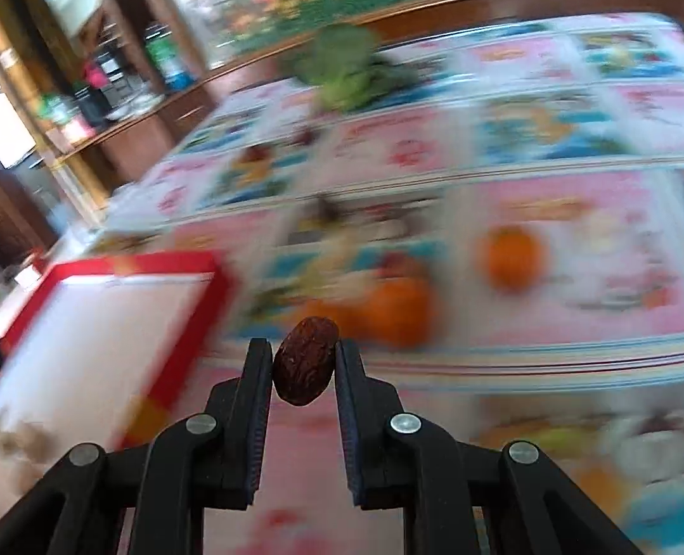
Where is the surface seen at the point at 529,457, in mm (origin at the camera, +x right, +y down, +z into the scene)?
(39, 37, 68)

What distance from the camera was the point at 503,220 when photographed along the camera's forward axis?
8.68 inches

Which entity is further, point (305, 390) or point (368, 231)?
point (368, 231)

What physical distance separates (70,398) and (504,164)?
364 millimetres

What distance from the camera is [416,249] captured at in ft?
0.76

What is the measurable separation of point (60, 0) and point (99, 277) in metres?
5.00

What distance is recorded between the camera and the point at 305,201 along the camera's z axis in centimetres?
31.3

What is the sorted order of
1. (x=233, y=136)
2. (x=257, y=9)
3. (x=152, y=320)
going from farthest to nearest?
(x=257, y=9), (x=233, y=136), (x=152, y=320)

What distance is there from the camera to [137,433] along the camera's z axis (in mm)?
175

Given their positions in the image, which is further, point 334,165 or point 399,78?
point 399,78

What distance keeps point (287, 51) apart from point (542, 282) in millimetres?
1279

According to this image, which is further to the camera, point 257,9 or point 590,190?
point 257,9

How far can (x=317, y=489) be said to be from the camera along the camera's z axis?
0.489 ft

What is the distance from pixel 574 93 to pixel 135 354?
433 millimetres

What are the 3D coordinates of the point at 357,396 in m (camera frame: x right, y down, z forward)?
(0.004, 0.029, 0.092)

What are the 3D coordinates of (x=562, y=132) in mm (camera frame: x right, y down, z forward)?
(178, -110, 258)

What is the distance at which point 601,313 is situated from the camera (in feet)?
0.51

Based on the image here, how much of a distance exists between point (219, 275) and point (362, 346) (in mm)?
111

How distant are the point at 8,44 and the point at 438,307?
92.78 inches

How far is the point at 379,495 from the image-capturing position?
0.221 ft

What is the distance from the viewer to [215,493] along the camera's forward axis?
0.210 ft

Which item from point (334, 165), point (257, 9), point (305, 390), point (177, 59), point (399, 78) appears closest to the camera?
point (305, 390)

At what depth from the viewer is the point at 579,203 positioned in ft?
0.67
